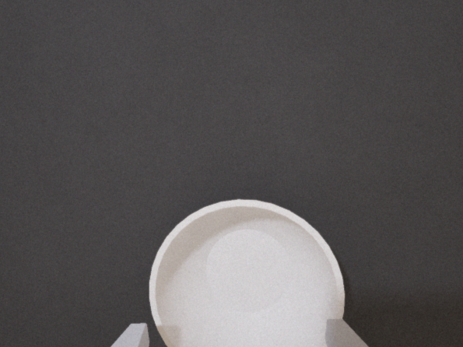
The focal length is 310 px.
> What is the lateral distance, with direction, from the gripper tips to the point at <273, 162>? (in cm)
From here, 2.1 centimetres to the right.
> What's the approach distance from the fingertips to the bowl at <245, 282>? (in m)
Roughly 0.040 metres.
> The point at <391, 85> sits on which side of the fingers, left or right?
Right, that's it.
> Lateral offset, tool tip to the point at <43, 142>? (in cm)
Estimate: 11.6 centimetres to the left.
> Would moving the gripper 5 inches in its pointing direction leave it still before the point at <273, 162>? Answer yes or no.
no
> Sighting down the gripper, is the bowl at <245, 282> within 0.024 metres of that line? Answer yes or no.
yes
